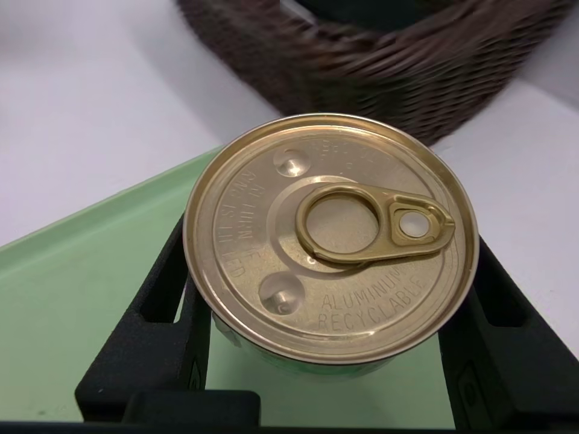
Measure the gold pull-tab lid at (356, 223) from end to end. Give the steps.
Actual size ≈ 3.6 cm
Endpoints: (296, 223), (454, 223)
Size in the image = 454 − 296 = 158 px
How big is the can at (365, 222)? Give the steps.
Actual size ≈ 6.6 cm
Endpoints: (208, 303), (455, 176)
Size in the image = √((455 − 208)² + (303 − 176)²) = 278 px
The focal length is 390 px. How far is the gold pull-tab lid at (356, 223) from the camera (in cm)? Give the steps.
Depth = focal length × actual size ÷ size in the image = 390 × 3.6 ÷ 158 = 8.9 cm
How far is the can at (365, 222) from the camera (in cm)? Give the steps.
Depth = focal length × actual size ÷ size in the image = 390 × 6.6 ÷ 278 = 9.3 cm
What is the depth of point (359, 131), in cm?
10.6
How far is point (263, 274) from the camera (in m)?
0.09
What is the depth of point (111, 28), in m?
0.38
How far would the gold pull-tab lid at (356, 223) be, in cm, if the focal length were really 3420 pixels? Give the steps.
Depth = focal length × actual size ÷ size in the image = 3420 × 3.6 ÷ 158 = 77.9 cm
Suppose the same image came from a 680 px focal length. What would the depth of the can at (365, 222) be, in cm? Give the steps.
Depth = focal length × actual size ÷ size in the image = 680 × 6.6 ÷ 278 = 16.1 cm
